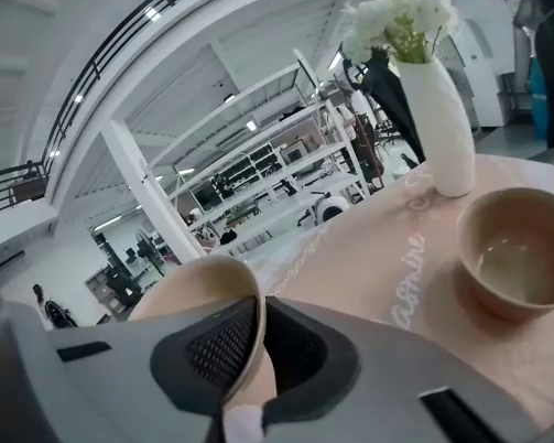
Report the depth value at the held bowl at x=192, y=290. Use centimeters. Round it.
About 13 centimeters
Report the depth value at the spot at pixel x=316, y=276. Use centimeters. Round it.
About 22 centimeters
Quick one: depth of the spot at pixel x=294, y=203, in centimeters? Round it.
About 185 centimeters
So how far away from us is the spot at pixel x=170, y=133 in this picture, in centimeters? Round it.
About 290 centimeters
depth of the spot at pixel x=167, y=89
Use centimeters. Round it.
About 169 centimeters
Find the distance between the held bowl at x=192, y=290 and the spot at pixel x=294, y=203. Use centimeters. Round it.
About 177 centimeters
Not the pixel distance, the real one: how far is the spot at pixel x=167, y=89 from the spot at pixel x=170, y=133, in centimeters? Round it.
About 143 centimeters
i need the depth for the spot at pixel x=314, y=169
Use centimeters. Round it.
About 220 centimeters
